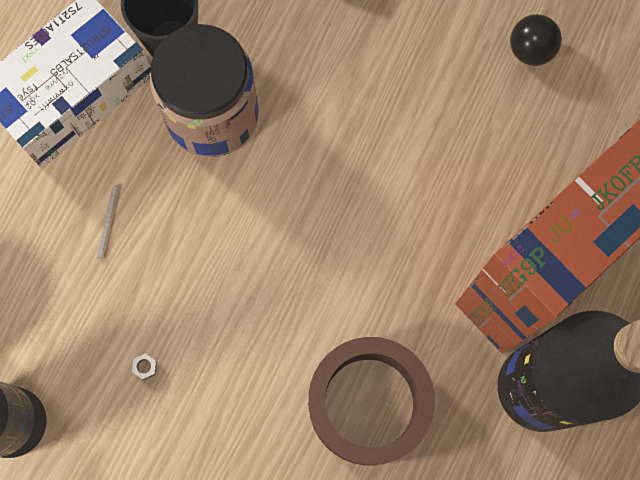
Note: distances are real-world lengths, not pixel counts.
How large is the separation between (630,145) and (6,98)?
514mm

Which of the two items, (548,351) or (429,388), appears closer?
(548,351)

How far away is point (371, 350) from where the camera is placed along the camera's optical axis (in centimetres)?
87.4

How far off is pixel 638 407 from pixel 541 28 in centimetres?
34.1

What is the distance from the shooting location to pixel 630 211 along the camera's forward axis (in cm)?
72.8

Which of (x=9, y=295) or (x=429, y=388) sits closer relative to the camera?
(x=429, y=388)

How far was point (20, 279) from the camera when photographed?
36.83 inches

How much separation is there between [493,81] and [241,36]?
0.776 ft

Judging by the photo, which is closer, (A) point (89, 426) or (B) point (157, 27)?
(A) point (89, 426)

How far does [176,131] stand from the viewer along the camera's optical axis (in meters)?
0.907

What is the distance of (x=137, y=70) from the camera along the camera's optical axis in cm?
94.1

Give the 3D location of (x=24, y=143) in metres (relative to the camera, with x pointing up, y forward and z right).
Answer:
(0.081, 0.897, -0.249)

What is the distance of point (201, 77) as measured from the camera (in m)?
0.859

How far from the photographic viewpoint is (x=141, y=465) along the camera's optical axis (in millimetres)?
901

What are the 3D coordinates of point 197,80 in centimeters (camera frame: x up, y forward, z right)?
(12.9, 85.8, -9.9)

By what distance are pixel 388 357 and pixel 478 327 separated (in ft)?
0.310

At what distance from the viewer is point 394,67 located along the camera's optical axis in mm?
980
